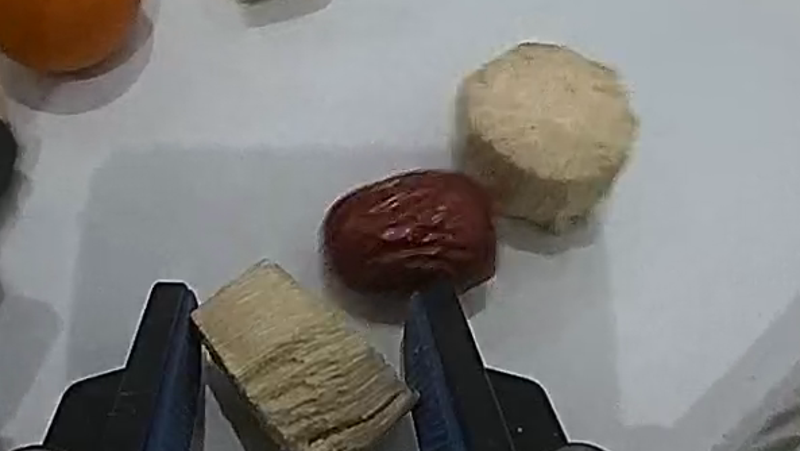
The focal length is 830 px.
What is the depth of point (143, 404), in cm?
9.1
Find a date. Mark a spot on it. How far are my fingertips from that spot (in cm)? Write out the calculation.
Where the fingertips would meet: pixel (293, 332), depth ~ 12.9 cm
Date: pixel (404, 230), depth ~ 12.5 cm
Ahead = object depth - fingertip depth = 12.5 - 12.9 = -0.4 cm
Right of the fingertips ~ 1.7 cm
Down from the fingertips ~ -1.7 cm
Total distance = sqrt(ahead**2 + right**2 + down**2) = sqrt((-0.4)**2 + 1.7**2 + (-1.7)**2) = 2.4 cm
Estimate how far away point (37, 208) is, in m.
0.145
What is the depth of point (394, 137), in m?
0.154
